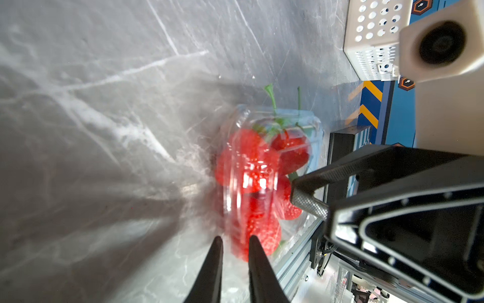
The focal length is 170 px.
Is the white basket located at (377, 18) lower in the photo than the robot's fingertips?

No.

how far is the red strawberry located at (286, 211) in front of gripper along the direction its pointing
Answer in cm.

2.9 centimeters forward.

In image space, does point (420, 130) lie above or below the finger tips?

Point (420, 130) appears above the finger tips in the image.

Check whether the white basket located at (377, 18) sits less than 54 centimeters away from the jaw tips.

yes

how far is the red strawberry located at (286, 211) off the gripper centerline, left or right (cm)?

About 3.6 centimeters right, I think.

